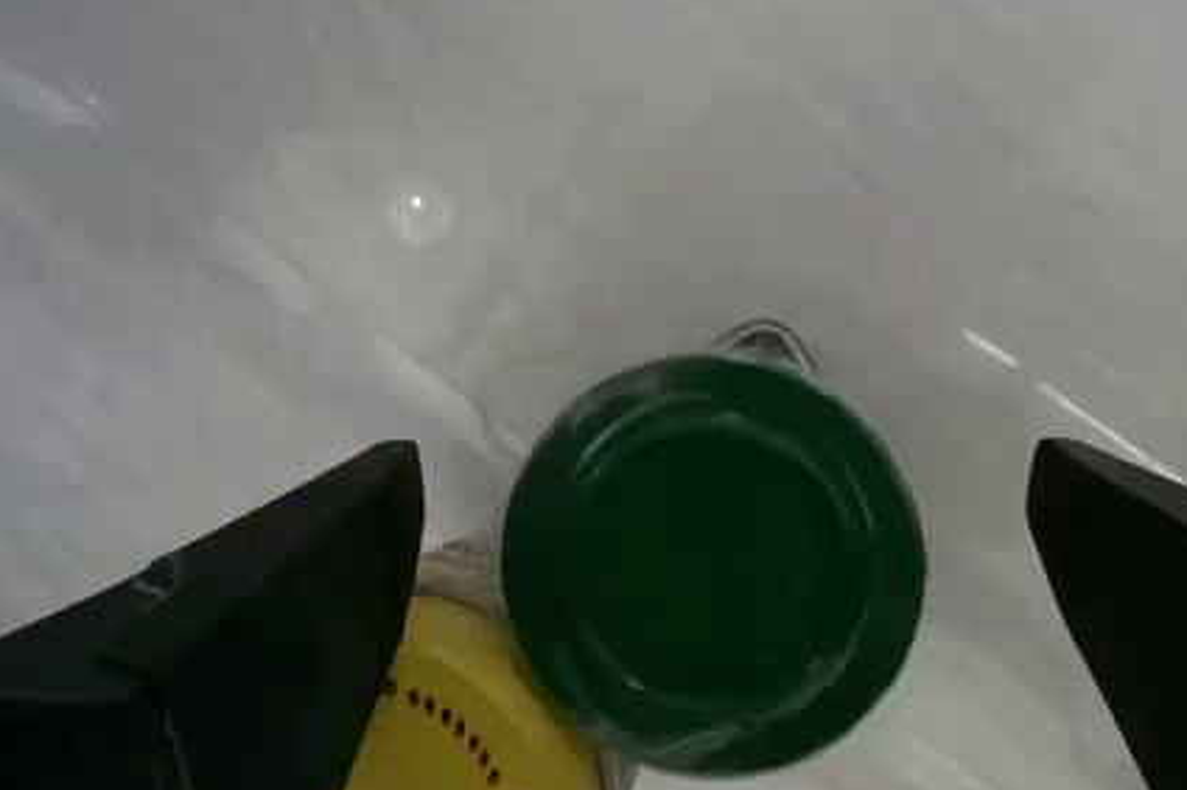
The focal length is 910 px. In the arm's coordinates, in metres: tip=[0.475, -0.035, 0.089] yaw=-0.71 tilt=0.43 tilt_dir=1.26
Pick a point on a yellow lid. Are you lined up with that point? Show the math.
Yellow lid: pixel (471, 732)
Going straight down, the gripper lands at: (748, 492)
Gap right in the picture ~ -0.030 m
Gap up in the picture ~ -0.025 m
Picture right, in the arm's axes = (cos(yaw), sin(yaw)) = (cos(-0.71), sin(-0.71)) = (0.758, -0.652)
Picture up, in the arm's axes = (-sin(yaw), cos(yaw)) = (0.652, 0.758)
Move = gap right * picture right + gap up * picture up = -0.030 * (0.758, -0.652) + (-0.025) * (0.652, 0.758) = (-0.039, 0.001) m
Target = tip + move = (0.475, -0.035) + (-0.039, 0.001) = (0.436, -0.034) m
Length of the move = sqrt((-0.039)**2 + 0.001**2) = 0.039 m
Lined up (within 0.02 m)? 0.039 >= 0.02, so no
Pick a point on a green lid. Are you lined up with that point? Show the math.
Green lid: pixel (712, 556)
Going straight down, the gripper lands at: (748, 492)
Gap right in the picture ~ -0.002 m
Gap up in the picture ~ -0.005 m
Picture right, in the arm's axes = (cos(yaw), sin(yaw)) = (cos(-0.71), sin(-0.71)) = (0.758, -0.652)
Picture up, in the arm's axes = (-sin(yaw), cos(yaw)) = (0.652, 0.758)
Move = gap right * picture right + gap up * picture up = -0.002 * (0.758, -0.652) + (-0.005) * (0.652, 0.758) = (-0.005, -0.002) m
Target = tip + move = (0.475, -0.035) + (-0.005, -0.002) = (0.470, -0.037) m
Length of the move = sqrt((-0.005)**2 + (-0.002)**2) = 0.005 m
Lined up (within 0.02 m)? 0.005 < 0.02, so yes
